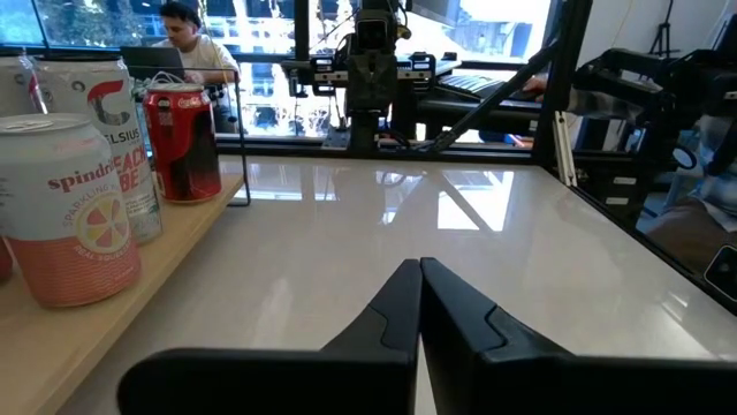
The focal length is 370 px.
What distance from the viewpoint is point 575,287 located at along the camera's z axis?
0.389 metres

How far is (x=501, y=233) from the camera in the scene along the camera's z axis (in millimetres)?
488

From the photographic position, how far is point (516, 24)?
2.749m

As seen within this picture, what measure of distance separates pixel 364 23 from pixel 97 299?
18.34 inches

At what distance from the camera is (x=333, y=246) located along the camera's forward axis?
1.436 feet

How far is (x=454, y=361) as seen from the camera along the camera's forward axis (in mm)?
64

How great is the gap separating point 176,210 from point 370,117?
16.32 inches

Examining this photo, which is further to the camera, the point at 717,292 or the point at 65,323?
the point at 717,292

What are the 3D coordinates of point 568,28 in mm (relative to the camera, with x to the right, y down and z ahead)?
(351, -326, 658)

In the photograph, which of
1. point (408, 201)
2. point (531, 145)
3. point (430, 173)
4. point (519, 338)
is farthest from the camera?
point (531, 145)

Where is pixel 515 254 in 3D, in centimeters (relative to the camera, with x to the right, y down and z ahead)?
(17.1, 5.1, 44.2)

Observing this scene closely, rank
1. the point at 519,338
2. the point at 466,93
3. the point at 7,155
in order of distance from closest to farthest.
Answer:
the point at 519,338 → the point at 7,155 → the point at 466,93

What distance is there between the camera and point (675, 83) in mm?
700

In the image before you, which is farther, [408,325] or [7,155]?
[7,155]

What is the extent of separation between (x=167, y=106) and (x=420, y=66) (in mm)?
370

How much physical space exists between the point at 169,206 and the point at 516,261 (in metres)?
0.394

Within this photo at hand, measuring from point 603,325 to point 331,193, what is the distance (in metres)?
0.389

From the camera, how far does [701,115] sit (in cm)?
70.9

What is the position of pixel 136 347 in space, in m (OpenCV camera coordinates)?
(-0.184, 0.107, 0.288)

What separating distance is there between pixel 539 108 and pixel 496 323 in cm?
82.4

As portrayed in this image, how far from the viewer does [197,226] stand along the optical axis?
375 mm

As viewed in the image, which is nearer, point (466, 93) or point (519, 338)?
point (519, 338)

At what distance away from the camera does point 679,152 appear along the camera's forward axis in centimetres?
76.3
